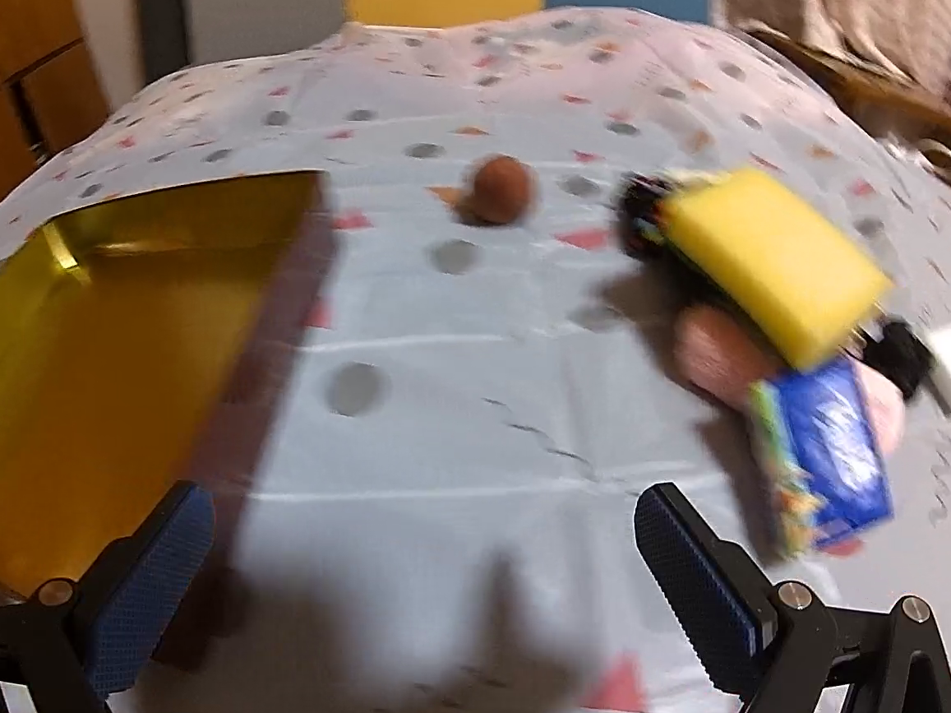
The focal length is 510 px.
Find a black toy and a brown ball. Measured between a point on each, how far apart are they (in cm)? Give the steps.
Black toy: pixel (642, 215), depth ≈ 29.9 cm
Brown ball: pixel (502, 190), depth ≈ 31.2 cm
Gap in the image plane ≈ 9.2 cm
Depth gap = 31.2 − 29.9 = 1.3 cm
Distance = √(gap in the image plane² + depth gap²) = √(9.2² + 1.3²) = 9.3 cm
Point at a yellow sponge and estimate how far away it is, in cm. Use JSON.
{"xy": [773, 264], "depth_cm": 18.2}
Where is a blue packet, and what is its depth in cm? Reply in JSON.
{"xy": [831, 461], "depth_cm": 14.7}
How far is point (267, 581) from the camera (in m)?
0.18
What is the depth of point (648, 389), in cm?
23.1
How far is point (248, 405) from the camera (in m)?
0.20
